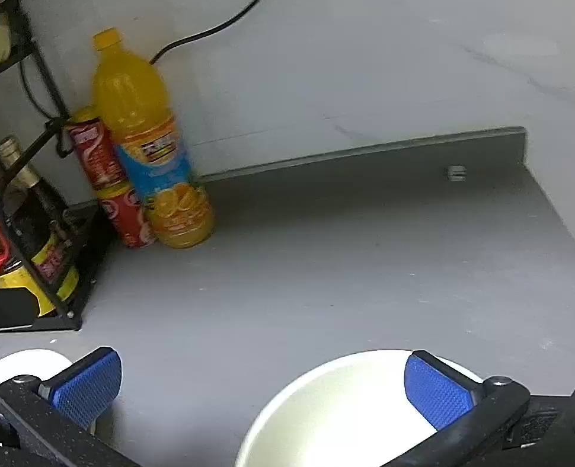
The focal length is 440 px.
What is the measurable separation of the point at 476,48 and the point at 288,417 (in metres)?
0.44

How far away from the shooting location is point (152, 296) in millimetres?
487

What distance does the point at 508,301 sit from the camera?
0.37 metres

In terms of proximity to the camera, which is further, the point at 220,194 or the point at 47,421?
the point at 220,194

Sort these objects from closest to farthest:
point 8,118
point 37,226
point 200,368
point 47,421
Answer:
point 47,421, point 200,368, point 37,226, point 8,118

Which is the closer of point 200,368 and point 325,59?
point 200,368

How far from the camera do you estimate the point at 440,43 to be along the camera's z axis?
44.9 centimetres

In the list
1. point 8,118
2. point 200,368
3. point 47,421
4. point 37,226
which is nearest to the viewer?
point 47,421

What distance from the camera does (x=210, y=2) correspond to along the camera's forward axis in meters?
0.43

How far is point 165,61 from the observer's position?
0.47 meters

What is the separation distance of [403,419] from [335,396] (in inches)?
2.17

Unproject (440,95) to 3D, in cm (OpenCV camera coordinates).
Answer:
(18.5, -16.7, 49.1)

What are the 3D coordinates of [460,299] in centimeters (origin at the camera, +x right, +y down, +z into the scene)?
(16.5, 6.1, 38.9)

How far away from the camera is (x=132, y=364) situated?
0.41m

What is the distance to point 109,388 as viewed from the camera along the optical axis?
11.1 cm

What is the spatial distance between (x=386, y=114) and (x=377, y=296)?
9.00 inches

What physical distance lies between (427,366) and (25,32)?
0.54m

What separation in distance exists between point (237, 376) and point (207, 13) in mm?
380

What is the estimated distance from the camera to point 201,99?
1.662 feet

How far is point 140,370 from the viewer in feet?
1.33

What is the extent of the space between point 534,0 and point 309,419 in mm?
495

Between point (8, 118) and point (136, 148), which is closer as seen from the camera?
point (136, 148)

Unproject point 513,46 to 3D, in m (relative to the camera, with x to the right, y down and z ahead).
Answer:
(0.271, -0.223, 0.440)
